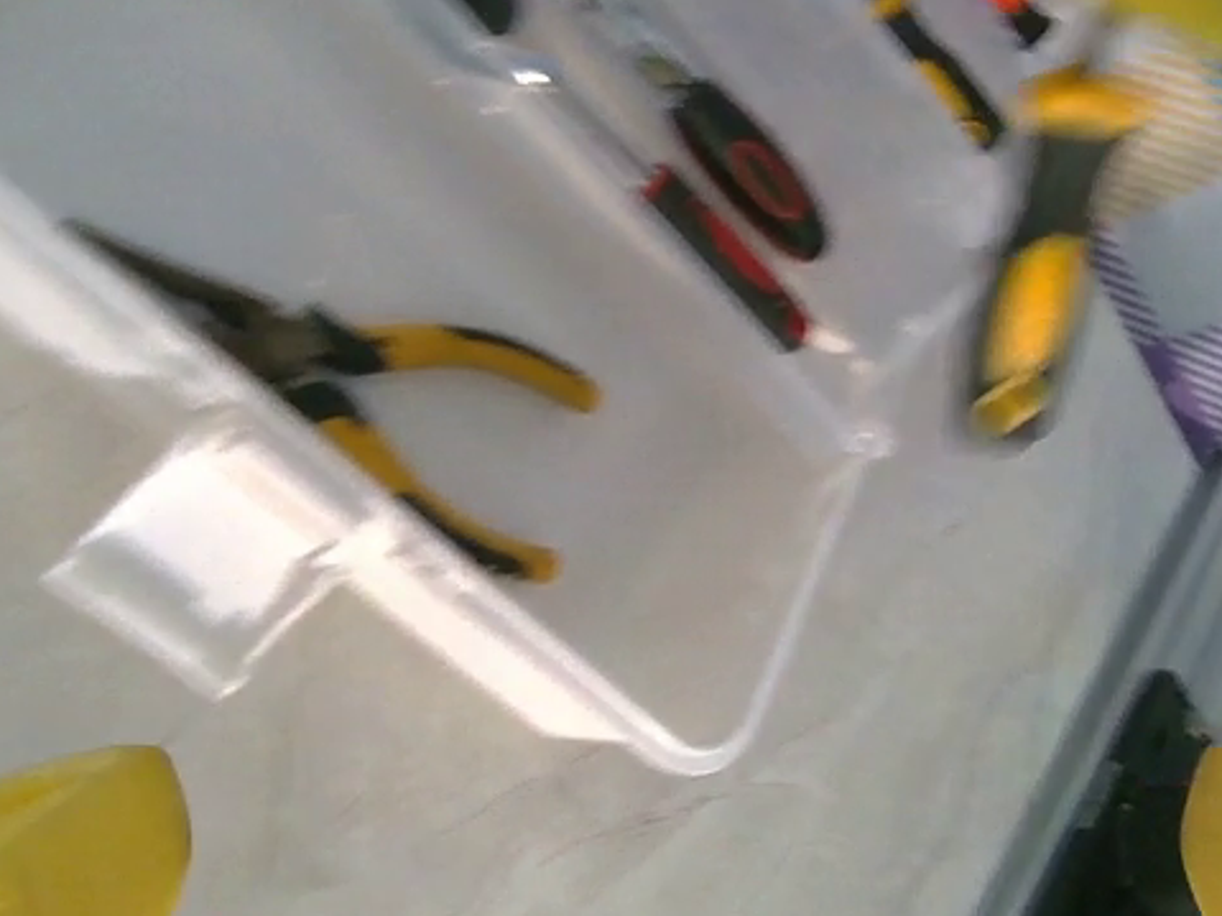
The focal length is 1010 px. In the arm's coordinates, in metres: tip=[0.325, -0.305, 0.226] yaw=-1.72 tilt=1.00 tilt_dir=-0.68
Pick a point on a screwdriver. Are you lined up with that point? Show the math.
Screwdriver: pixel (937, 65)
Spot straight below the gripper: (169, 799)
Error right in the picture: about 0.154 m
Error up in the picture: about 0.210 m
Picture right, in the arm's axes = (cos(yaw), sin(yaw)) = (cos(-1.72), sin(-1.72)) = (-0.149, -0.989)
Picture up, in the arm's axes = (-sin(yaw), cos(yaw)) = (0.989, -0.149)
Move = error right * picture right + error up * picture up = 0.154 * (-0.149, -0.989) + 0.210 * (0.989, -0.149) = (0.185, -0.184) m
Goal = tip + move = (0.325, -0.305) + (0.185, -0.184) = (0.510, -0.489) m
Distance to move = sqrt(0.185^2 + (-0.184)^2) = 0.261 m
Lined up (within 0.02 m)? 0.261 >= 0.02, so no
